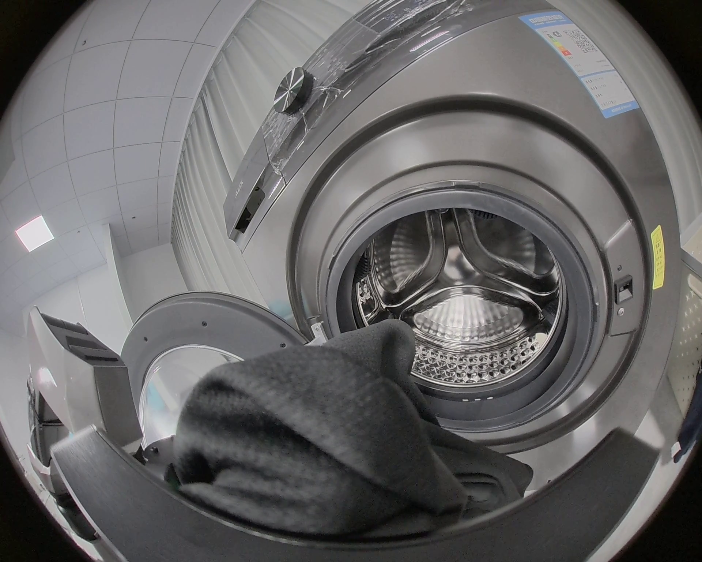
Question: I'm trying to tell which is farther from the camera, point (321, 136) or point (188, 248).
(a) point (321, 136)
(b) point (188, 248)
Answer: (b)

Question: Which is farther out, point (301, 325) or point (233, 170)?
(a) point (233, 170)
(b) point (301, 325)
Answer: (a)

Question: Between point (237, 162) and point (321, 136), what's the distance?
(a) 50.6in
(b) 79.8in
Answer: (a)

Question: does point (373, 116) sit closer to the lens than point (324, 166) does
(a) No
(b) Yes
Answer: (b)

